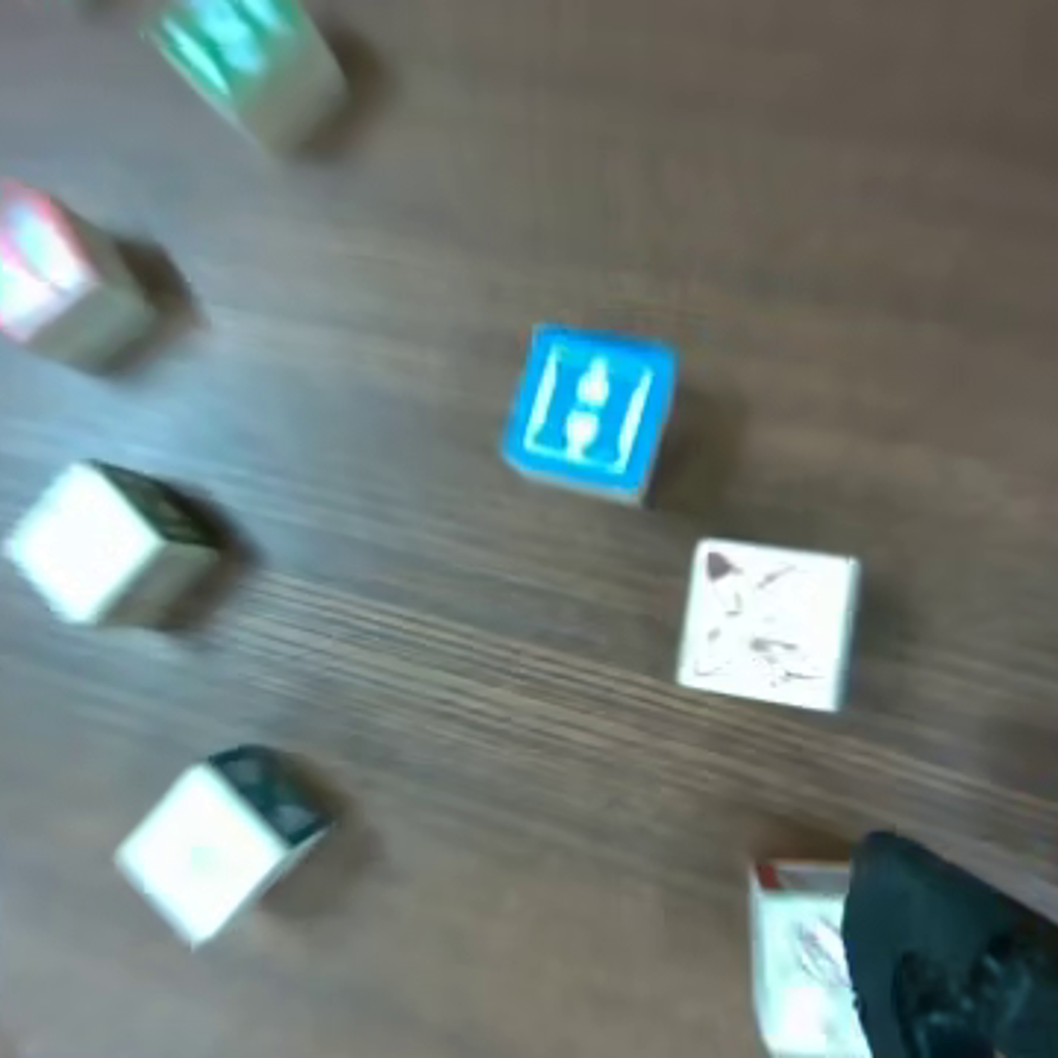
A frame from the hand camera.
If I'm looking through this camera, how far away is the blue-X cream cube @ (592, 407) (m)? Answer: about 0.200 metres
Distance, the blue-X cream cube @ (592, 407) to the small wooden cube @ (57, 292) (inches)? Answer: about 5.4 inches
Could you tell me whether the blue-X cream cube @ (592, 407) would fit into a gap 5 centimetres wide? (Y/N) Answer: Y
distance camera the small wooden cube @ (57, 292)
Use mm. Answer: about 238 millimetres
